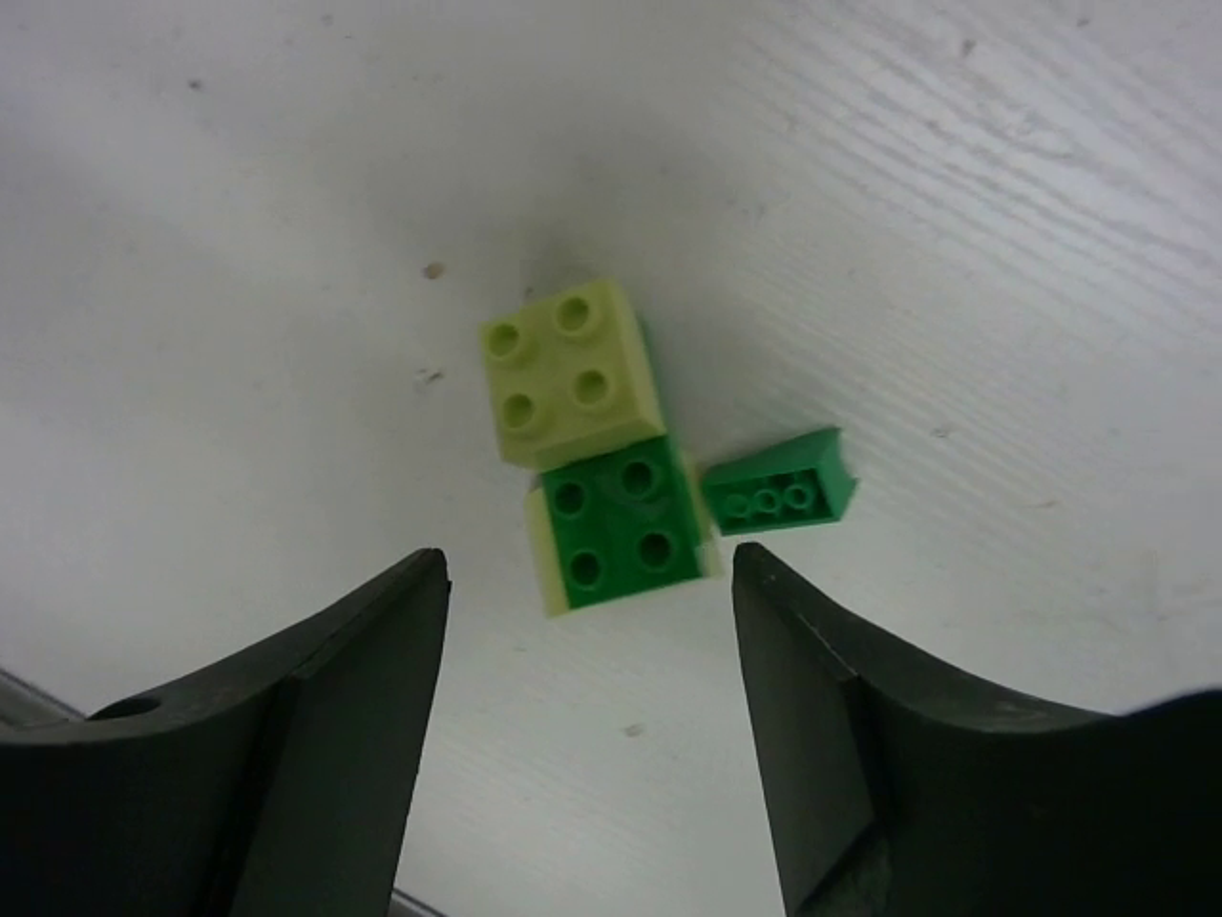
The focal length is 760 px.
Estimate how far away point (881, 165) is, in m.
0.161
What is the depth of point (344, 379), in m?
0.200
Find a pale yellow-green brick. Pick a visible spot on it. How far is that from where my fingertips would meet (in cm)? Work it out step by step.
Where the fingertips would meet: at (588, 562), depth ≈ 14.9 cm
Pale yellow-green brick: at (566, 362), depth ≈ 15.4 cm
Forward = object depth - fingertip depth = 15.4 - 14.9 = 0.5 cm
Right of the fingertips ≈ -0.5 cm
Down from the fingertips ≈ -4.0 cm
Distance = √(forward² + right² + down²) = √(0.5² + (-0.5)² + (-4.0)²) = 4.1 cm
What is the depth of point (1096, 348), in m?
0.168
